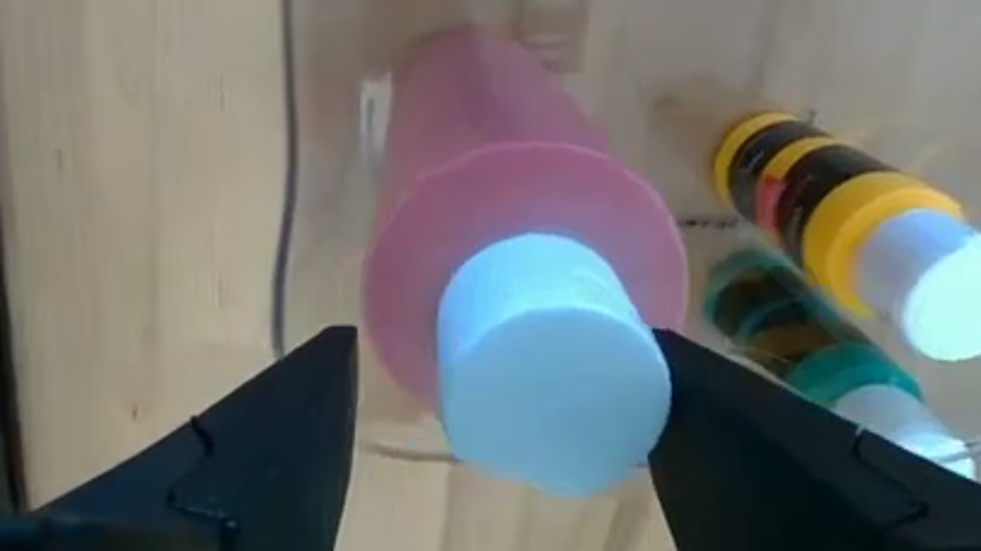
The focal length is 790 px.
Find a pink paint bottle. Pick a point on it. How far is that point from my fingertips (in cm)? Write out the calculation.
Where the fingertips would meet: pixel (495, 362), depth: about 11.0 cm
Pink paint bottle: pixel (525, 276), depth: about 9.2 cm
Ahead = object depth - fingertip depth = 9.2 - 11.0 = -1.8 cm
Right of the fingertips: about 0.2 cm
Down from the fingertips: about -1.3 cm
Straight-line distance = sqrt(ahead^2 + right^2 + down^2) = sqrt((-1.8)^2 + 0.2^2 + (-1.3)^2) = 2.2 cm
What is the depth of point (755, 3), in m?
0.235
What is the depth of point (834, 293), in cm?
18.6
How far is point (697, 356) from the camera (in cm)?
9.4
